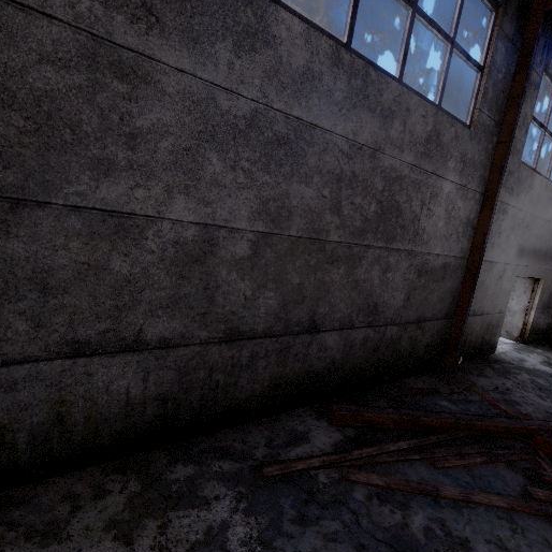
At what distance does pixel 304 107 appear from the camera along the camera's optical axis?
12.9 feet

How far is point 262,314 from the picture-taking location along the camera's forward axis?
4.28 metres

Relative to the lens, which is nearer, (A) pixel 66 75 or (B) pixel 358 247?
(A) pixel 66 75

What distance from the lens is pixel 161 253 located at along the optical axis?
3387 millimetres

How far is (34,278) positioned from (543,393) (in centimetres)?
901

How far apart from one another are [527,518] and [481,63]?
6.85m

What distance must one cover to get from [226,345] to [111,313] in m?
1.34

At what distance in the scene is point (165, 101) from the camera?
3087mm

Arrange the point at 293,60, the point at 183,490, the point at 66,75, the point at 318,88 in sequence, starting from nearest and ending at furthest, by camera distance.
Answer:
1. the point at 66,75
2. the point at 183,490
3. the point at 293,60
4. the point at 318,88

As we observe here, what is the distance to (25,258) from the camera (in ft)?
9.12

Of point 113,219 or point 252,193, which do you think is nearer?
point 113,219

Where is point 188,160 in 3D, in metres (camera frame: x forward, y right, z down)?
(3.32, -0.83, -1.11)

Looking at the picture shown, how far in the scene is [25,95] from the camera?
8.36 ft

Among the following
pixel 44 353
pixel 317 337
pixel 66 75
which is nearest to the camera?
pixel 66 75

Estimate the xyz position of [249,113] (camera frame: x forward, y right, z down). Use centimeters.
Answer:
(356, -27, -169)

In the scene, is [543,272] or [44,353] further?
[543,272]

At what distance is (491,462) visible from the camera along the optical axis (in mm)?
4395

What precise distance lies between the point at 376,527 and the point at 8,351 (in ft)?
11.8

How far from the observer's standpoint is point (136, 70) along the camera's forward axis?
2904 millimetres

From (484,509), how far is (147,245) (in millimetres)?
4473

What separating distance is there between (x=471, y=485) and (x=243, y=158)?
4575mm

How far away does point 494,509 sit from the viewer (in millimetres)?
3672

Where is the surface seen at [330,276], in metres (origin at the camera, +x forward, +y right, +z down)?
(4.82, 0.77, 0.00)
